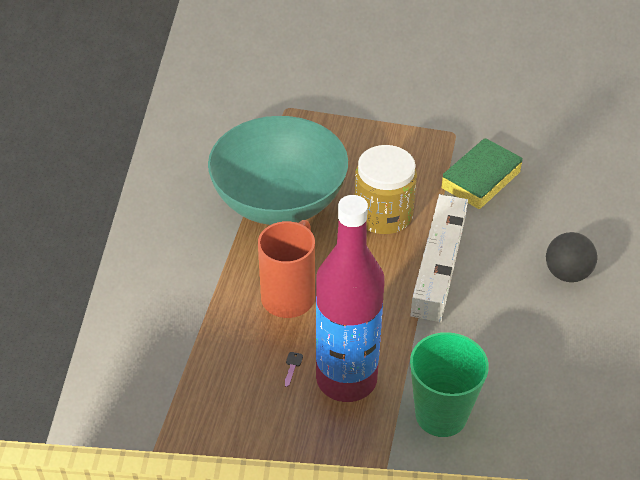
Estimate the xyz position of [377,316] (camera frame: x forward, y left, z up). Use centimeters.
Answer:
(118.1, -6.5, -8.6)

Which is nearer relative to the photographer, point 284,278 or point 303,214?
point 284,278

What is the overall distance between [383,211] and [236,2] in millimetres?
612

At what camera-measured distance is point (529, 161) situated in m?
1.57

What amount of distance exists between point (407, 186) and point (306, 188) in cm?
17.6

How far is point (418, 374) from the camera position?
4.054 ft

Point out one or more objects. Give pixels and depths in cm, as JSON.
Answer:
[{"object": "sponge", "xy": [481, 173], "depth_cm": 151.1}, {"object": "mug", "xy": [288, 278], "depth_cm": 130.9}]

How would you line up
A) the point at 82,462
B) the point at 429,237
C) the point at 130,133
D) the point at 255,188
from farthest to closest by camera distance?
the point at 130,133, the point at 255,188, the point at 429,237, the point at 82,462

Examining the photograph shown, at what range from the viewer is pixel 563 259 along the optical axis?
136.7 cm

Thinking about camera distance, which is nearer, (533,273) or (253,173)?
(533,273)

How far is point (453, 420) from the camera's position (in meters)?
1.21

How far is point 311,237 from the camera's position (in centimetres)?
132.0

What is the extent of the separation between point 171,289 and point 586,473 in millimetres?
575

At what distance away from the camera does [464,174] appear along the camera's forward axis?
151.0cm

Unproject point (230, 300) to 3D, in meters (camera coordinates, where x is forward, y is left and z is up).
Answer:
(1.386, 0.118, -0.080)

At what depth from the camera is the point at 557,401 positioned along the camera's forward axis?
1280mm

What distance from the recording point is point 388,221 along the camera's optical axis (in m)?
1.44

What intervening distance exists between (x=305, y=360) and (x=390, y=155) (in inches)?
12.17
